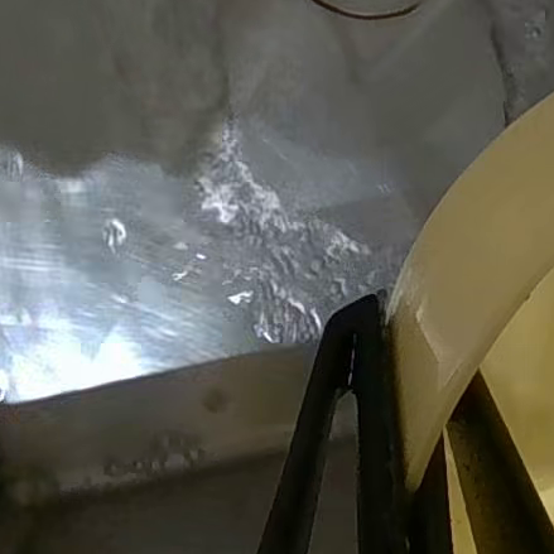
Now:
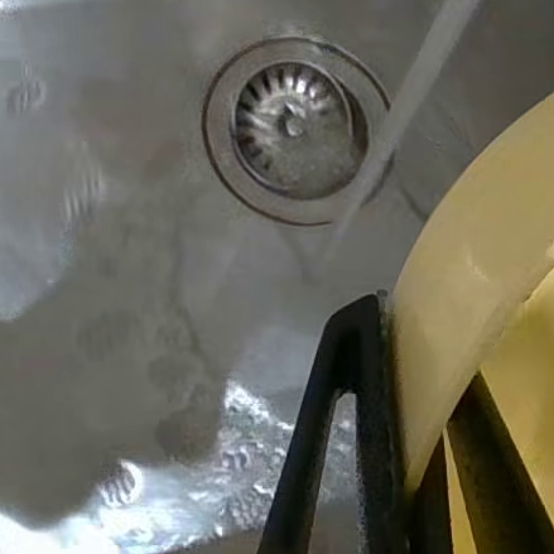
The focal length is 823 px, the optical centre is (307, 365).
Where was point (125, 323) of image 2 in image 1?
[151, 118]
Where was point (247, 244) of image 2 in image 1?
[293, 35]
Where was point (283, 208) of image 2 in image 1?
out of view
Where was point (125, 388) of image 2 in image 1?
[149, 191]
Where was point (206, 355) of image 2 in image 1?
[238, 162]
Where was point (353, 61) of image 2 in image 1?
out of view
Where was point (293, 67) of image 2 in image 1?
out of view
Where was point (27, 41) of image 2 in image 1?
out of view
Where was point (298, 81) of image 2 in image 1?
out of view
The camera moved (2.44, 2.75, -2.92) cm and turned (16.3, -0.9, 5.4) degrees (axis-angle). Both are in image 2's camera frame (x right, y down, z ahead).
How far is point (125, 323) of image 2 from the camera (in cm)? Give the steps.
Match in image 1: (151, 118)
Lens distortion: small
With the camera's turn undone = (151, 118) rotated by (-16.3, 0.9, -5.4) degrees = (160, 373)
Parallax in y = 373 − 323 = 50 px
Pixels from centre = 373 − 365 = 8 px
Depth = (focal length × move down − pixels from centre × move ahead) / parallax = (823 × 2.75 − 8 × (-2.92)) / 50 = (2263.25 − (-23.36)) / 50 = 2286.61 / 50 = 45.7 cm
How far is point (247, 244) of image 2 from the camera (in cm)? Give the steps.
Match in image 1: (293, 35)
Lens distortion: small
With the camera's turn undone = (293, 35) rotated by (-16.3, 0.9, -5.4) degrees = (288, 287)
Parallax in y = 287 − 244 = 43 px
Pixels from centre = 287 − 365 = -78 px
Depth = (focal length × move down − pixels from centre × move ahead) / parallax = (823 × 2.75 − (-78) × (-2.92)) / 43 = (2263.25 − 227.76) / 43 = 2035.49 / 43 = 47.3 cm
